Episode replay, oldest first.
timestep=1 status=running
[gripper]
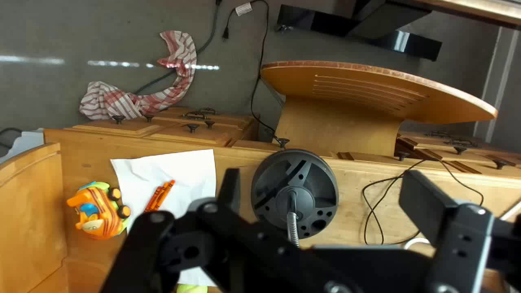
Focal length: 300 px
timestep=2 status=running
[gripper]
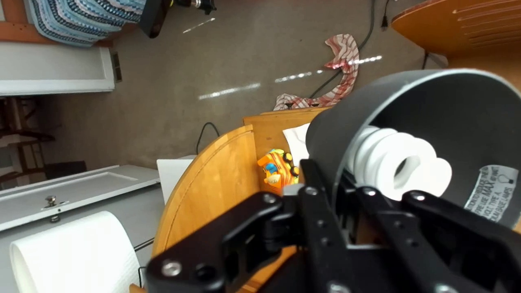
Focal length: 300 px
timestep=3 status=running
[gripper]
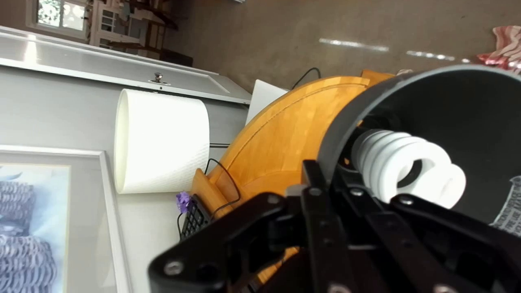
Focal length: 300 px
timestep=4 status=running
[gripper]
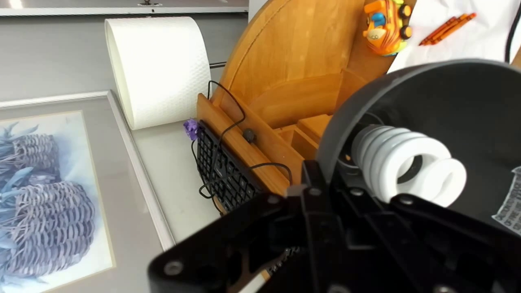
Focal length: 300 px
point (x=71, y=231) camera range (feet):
2.1
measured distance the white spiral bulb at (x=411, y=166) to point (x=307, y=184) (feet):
0.3
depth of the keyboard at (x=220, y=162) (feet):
1.9
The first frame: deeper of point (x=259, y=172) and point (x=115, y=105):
point (x=115, y=105)
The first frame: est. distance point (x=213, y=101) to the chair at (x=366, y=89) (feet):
2.9
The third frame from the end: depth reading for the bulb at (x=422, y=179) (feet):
0.6
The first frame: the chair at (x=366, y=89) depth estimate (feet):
2.0
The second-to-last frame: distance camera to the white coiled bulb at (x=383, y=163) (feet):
0.6
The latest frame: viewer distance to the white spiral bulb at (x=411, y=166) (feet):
0.6
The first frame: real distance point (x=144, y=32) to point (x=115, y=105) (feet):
1.2
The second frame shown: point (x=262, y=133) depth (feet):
2.9
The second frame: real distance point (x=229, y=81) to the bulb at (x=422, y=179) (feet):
6.3
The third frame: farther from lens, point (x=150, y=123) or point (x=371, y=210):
point (x=150, y=123)
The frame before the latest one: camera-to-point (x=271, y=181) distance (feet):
2.5
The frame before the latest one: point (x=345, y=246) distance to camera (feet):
0.3
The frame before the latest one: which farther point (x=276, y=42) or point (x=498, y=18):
point (x=276, y=42)
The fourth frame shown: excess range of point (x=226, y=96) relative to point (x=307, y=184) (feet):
1.7
